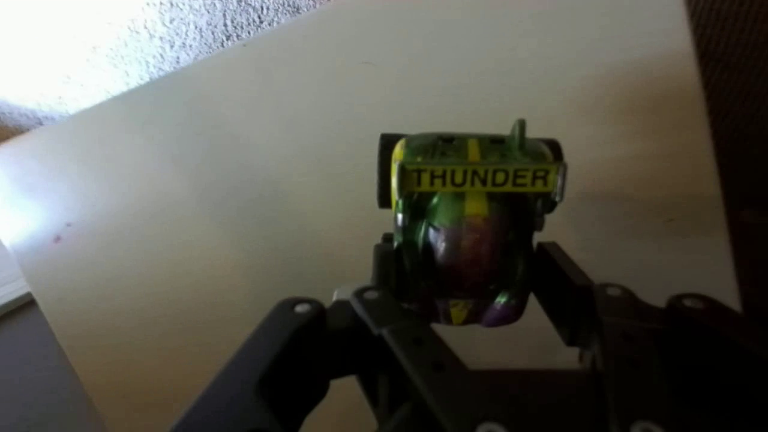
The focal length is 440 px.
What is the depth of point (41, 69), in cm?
107.2
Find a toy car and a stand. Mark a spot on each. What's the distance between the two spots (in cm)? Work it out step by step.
Toy car: at (474, 227), depth ≈ 13.3 cm
Stand: at (258, 150), depth ≈ 25.4 cm
Gap across the image ≈ 10.9 cm
Depth gap = 25.4 − 13.3 = 12.1 cm
Straight-line distance = √(gap across the image² + depth gap²) = √(10.9² + 12.1²) = 16.3 cm
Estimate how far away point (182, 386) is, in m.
0.307
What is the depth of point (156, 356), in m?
0.302
